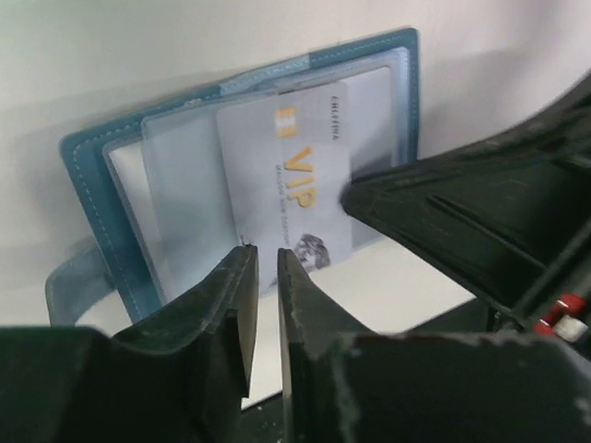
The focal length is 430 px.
tool tip to the white VIP credit card along axis: 4 cm.
